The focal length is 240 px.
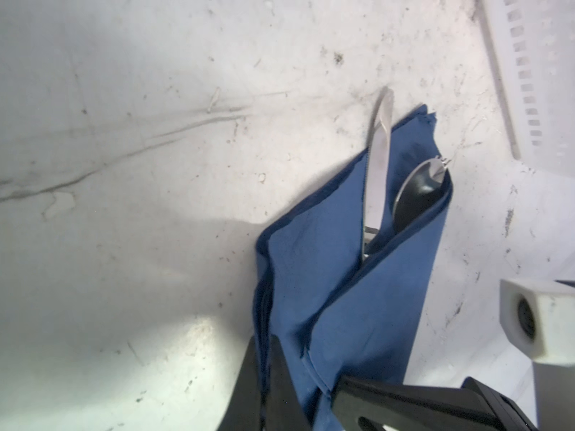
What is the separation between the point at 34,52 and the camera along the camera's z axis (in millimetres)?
67

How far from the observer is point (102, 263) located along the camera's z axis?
8.4cm

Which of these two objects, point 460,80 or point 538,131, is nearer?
point 460,80

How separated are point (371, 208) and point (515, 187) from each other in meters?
0.216

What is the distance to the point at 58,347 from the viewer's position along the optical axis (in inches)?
3.14

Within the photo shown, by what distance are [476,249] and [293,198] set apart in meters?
0.209

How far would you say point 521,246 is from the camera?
299mm

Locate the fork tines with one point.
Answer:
[445, 162]

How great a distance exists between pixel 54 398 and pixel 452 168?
26.0cm

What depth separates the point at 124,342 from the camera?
9.1 centimetres

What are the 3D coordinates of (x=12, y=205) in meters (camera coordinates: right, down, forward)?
(-0.086, -0.003, 0.069)

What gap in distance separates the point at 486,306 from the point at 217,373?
0.926ft

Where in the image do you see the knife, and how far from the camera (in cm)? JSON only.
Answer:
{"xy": [380, 160], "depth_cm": 14.8}

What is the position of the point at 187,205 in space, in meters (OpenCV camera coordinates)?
(-0.042, -0.004, 0.097)

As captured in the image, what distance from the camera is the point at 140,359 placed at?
9.5cm

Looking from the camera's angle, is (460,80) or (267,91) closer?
(267,91)

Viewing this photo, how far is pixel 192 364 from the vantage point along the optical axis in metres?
0.108

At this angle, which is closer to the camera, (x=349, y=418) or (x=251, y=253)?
(x=251, y=253)

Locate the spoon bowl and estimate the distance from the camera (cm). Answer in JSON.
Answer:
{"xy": [415, 190], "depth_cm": 16.6}

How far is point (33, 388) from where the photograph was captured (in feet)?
0.254
